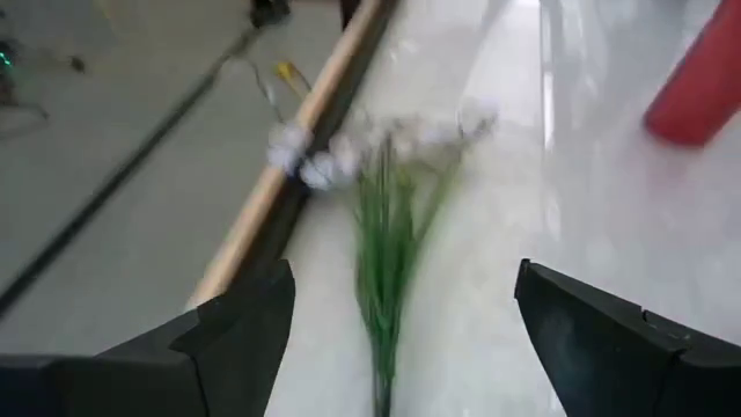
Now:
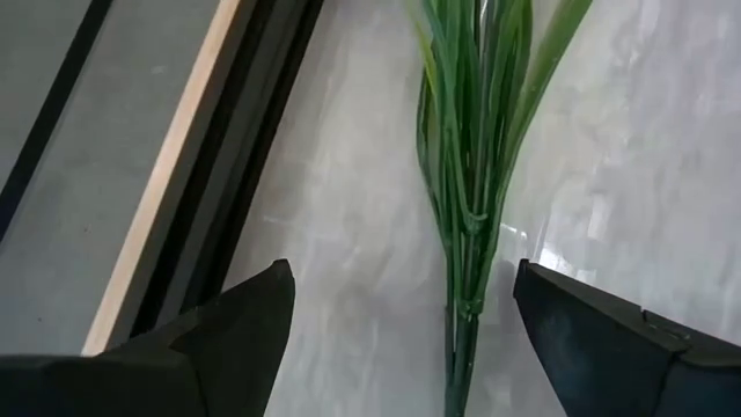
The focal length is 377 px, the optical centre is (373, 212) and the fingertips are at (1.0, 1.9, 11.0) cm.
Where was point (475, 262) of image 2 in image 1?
[386, 348]
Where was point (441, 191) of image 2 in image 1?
[367, 308]
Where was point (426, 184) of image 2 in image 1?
[359, 307]
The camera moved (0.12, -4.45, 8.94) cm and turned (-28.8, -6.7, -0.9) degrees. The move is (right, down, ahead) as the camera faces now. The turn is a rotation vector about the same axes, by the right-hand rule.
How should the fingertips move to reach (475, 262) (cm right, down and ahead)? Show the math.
Same point in image 1: (386, 348)
Lens distortion: small
Without the rotation = (386, 348) rotated by (28.8, 6.7, 0.9) degrees = (429, 153)
Shift in y = 153 - 262 = -109 px
Pixels from centre = 153 - 212 = -59 px
Depth = (focal length * move down - pixels from centre * move ahead) / shift = (377 * (-4.45) - (-59) * 8.94) / (-109) = (-1677.65 - (-527.46)) / (-109) = -1150.19 / (-109) = 10.6 cm
Right of the camera = (x - centre x) * depth / focal length = (475 - 373) * 10.6 / 377 = 2.9 cm
Down from the camera = (y - centre y) * depth / focal length = (262 - 212) * 10.6 / 377 = 1.4 cm
From the fingertips = (right, down, depth) - fingertips = (2.9, 1.4, 10.6) - (1.0, 1.9, 11.0) = (1.9, -0.5, -0.4) cm
Is that point where the fingertips would close? yes
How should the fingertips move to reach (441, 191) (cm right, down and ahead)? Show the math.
Same point in image 1: (367, 308)
Lens distortion: small
Without the rotation = (367, 308) rotated by (28.8, 6.7, 0.9) degrees = (412, 114)
Shift in y = 114 - 191 = -77 px
Pixels from centre = 114 - 212 = -98 px
Depth = (focal length * move down - pixels from centre * move ahead) / shift = (377 * (-4.45) - (-98) * 8.94) / (-77) = (-1677.65 - (-876.12)) / (-77) = -801.53 / (-77) = 10.4 cm
Right of the camera = (x - centre x) * depth / focal length = (441 - 373) * 10.4 / 377 = 1.9 cm
Down from the camera = (y - centre y) * depth / focal length = (191 - 212) * 10.4 / 377 = -0.6 cm
From the fingertips = (right, down, depth) - fingertips = (1.9, -0.6, 10.4) - (1.0, 1.9, 11.0) = (0.9, -2.5, -0.6) cm
Is that point where the fingertips would close? no
